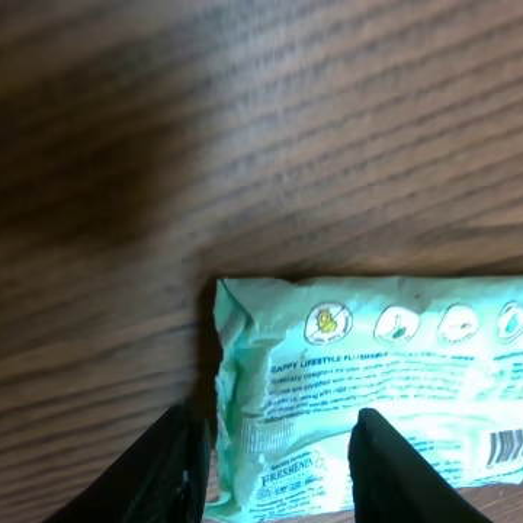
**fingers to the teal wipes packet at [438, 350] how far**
62 millimetres

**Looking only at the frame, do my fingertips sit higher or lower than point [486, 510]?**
higher

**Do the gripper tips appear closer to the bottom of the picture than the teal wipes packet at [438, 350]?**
yes

